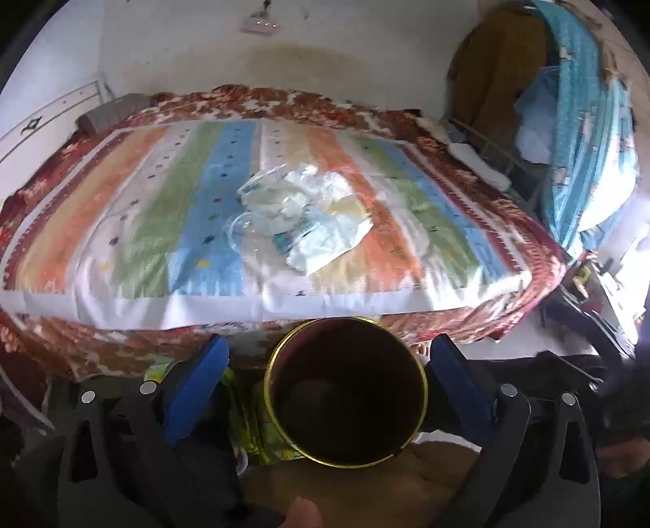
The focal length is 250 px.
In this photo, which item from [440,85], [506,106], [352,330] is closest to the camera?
[352,330]

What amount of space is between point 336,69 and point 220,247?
125.4 centimetres

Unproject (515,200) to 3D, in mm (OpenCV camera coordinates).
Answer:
(833, -303, 858)

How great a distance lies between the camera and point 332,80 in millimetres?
1081

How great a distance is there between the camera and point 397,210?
0.583 meters

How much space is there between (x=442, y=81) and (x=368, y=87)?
19.87 inches

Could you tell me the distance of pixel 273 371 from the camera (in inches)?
12.94

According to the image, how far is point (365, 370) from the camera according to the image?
1.580 feet

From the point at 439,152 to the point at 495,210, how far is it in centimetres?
52.8

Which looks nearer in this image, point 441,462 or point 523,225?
point 441,462

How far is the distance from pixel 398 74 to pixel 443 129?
42.5cm

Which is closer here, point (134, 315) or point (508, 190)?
point (134, 315)

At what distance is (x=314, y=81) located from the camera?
1076 mm

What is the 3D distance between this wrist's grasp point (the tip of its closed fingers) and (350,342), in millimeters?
341

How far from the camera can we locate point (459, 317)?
506 mm

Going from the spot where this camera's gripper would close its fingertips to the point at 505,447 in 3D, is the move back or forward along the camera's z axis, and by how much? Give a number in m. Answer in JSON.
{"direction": "back", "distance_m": 0.089}

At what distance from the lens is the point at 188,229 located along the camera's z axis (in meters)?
0.384

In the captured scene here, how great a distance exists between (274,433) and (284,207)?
1.576 feet

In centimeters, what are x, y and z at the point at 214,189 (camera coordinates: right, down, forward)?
(-24.7, -17.0, 48.1)

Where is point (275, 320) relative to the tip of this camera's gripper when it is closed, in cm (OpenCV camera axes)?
(-8.0, 4.4, 23.4)

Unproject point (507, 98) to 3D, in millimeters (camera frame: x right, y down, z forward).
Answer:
(887, -846, 774)

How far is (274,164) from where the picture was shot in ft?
1.985

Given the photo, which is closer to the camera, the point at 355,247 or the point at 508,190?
the point at 355,247

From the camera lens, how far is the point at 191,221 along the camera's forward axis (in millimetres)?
398

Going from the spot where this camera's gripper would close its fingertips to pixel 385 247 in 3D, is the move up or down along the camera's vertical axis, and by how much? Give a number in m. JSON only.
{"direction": "up", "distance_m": 0.073}

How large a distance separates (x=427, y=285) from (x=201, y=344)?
41.9cm

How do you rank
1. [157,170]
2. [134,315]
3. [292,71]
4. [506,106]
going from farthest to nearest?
[292,71] > [506,106] > [157,170] > [134,315]
